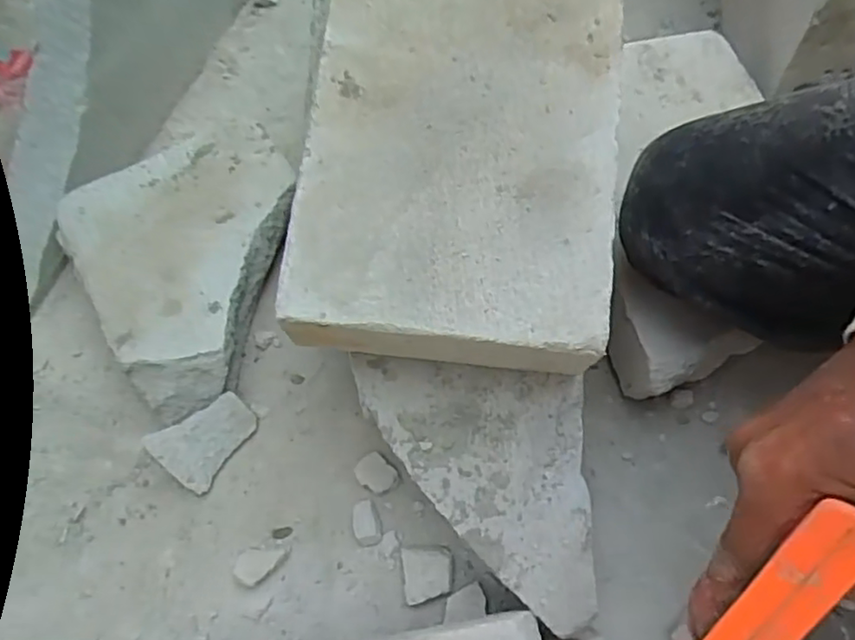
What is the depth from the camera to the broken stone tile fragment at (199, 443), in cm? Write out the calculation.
Edge pixels: (240, 398), (167, 472)
Real span parallel to the image plane ≈ 8.3 cm
Span in pixels = √((240 − 167)² + (472 − 398)²) = 104 px
Focal length ≈ 630 px
Distance = focal length × real span / span in pixels = 630 × 8.3 / 104 = 50.3 cm
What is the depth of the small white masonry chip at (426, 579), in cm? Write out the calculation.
Edge pixels: (416, 547), (416, 605)
Real span parallel to the image plane ≈ 4.3 cm
Span in pixels = 605 − 547 = 58 px
Distance = focal length × real span / span in pixels = 630 × 4.3 / 58 = 46.7 cm
